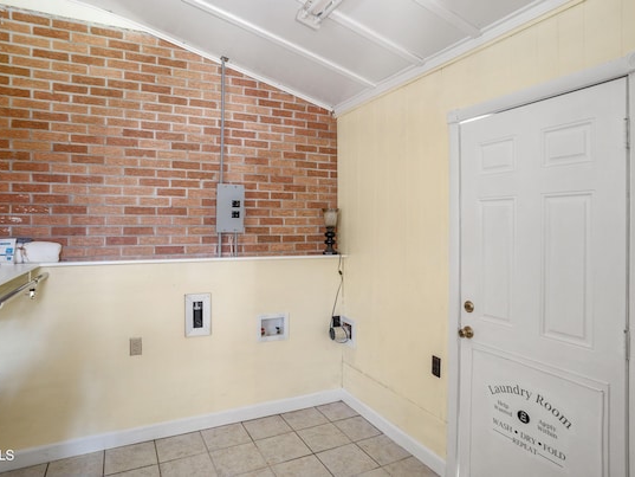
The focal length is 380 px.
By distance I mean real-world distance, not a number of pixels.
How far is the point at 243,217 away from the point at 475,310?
69.9 inches

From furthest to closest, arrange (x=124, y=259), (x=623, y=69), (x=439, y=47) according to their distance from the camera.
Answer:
(x=124, y=259)
(x=439, y=47)
(x=623, y=69)

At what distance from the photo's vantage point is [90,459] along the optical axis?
2.40 m

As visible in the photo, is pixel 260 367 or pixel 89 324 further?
pixel 260 367

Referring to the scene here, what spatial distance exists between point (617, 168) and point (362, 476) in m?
2.07

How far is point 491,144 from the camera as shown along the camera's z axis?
203cm

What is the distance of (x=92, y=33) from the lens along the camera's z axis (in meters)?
2.57

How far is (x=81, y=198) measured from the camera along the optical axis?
2.56 m

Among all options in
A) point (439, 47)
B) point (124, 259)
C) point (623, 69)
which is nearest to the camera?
point (623, 69)

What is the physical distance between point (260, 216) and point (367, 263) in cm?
94

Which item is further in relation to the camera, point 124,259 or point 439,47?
point 124,259

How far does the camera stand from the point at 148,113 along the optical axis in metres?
2.73

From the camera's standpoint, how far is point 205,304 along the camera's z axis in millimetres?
2811

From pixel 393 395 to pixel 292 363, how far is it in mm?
850

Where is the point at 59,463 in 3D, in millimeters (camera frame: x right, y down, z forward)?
(-1623, 1414, 2355)

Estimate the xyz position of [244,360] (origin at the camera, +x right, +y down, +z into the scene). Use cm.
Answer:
(-57, 95, 296)

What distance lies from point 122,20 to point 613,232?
10.3ft

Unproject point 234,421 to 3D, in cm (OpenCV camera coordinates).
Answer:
(-63, 139, 290)

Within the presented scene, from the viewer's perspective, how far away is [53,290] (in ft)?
7.87

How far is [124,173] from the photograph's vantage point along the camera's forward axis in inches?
105

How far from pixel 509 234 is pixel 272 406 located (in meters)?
2.18

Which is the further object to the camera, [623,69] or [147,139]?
[147,139]

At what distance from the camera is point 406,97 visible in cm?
260
